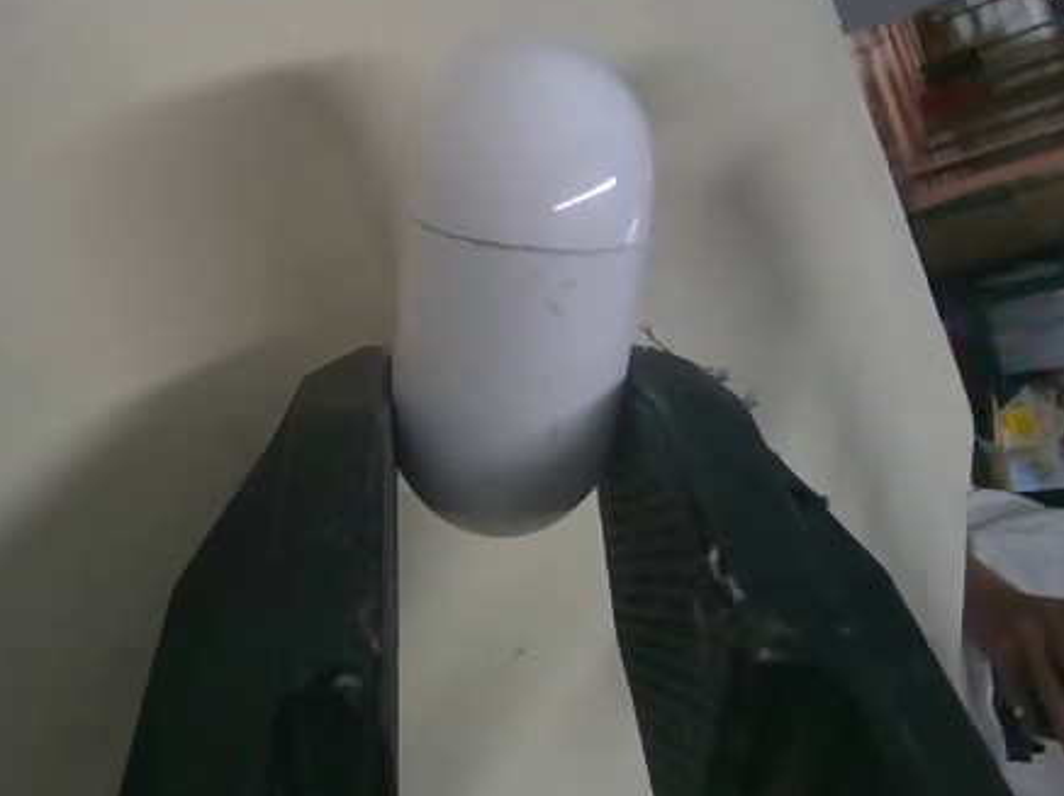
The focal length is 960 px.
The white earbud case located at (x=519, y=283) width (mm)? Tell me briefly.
The white earbud case located at (x=519, y=283) is roughly 21 mm across.

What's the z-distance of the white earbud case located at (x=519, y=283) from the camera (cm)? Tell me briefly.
The depth of the white earbud case located at (x=519, y=283) is 7.6 cm.

